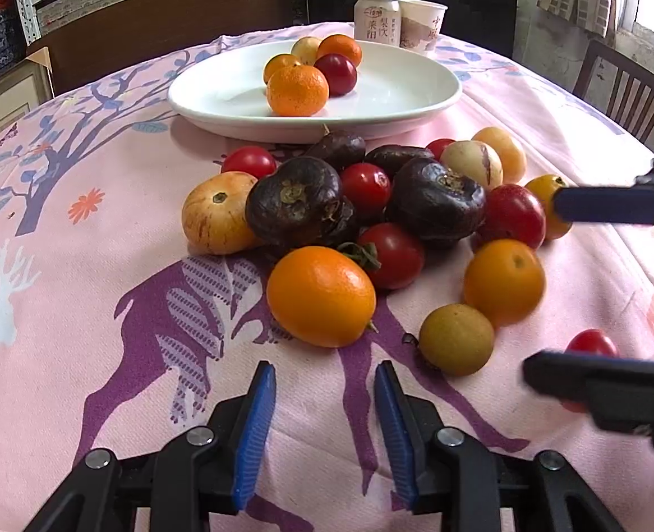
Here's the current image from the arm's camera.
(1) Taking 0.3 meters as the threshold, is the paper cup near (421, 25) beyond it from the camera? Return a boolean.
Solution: true
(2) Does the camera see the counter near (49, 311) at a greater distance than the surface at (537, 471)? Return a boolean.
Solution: true
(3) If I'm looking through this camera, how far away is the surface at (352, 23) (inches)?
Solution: 22.3 inches
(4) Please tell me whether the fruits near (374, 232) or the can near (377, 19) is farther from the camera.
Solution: the can
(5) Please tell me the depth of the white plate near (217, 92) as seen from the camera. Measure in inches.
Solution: 11.4 inches
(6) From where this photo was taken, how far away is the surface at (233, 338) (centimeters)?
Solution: 13.8 centimeters
